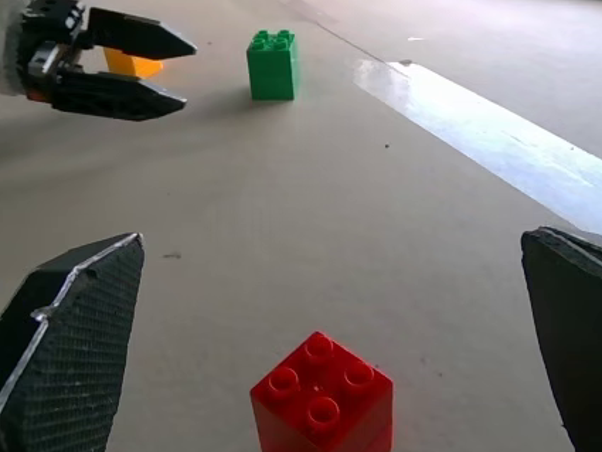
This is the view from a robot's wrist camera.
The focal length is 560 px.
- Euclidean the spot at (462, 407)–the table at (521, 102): 22 cm.
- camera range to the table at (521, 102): 35 cm.
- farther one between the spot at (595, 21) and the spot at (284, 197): The spot at (595, 21).
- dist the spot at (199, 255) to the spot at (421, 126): 16 cm.
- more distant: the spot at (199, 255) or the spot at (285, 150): The spot at (285, 150).
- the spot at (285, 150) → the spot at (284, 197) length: 5 cm.
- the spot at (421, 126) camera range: 34 cm.
